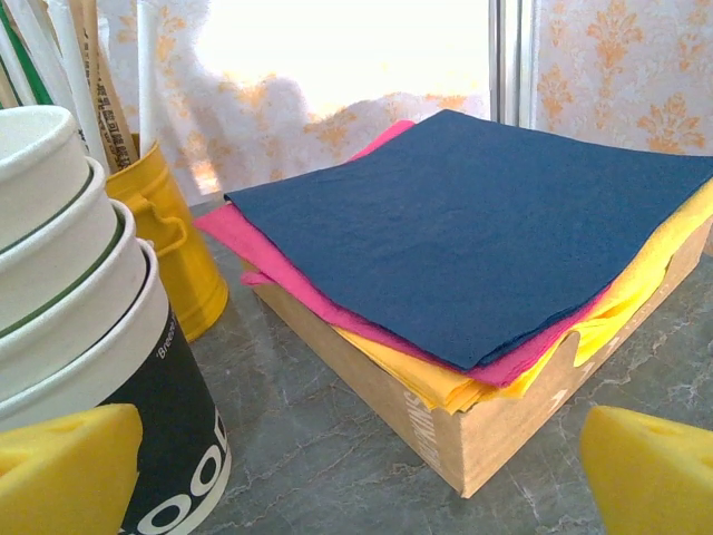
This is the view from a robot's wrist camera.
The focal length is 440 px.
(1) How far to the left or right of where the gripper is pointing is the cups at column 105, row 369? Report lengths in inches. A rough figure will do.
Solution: left by 3 inches
